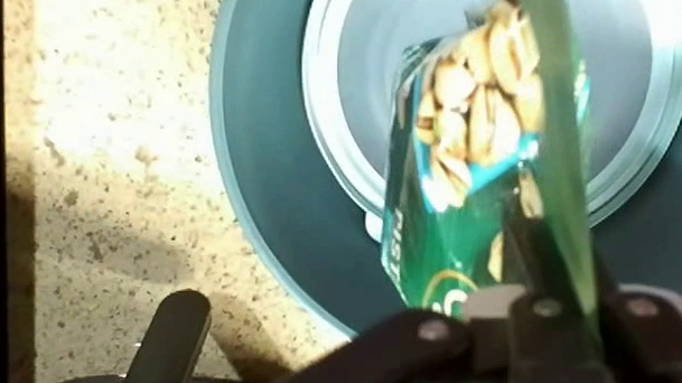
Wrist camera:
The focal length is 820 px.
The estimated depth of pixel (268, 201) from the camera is 42.9cm.
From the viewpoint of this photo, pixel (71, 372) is 58.2cm away.
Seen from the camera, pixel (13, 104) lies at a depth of 53.3cm.
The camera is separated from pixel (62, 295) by 56.6cm.
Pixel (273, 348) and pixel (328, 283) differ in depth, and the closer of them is pixel (328, 283).
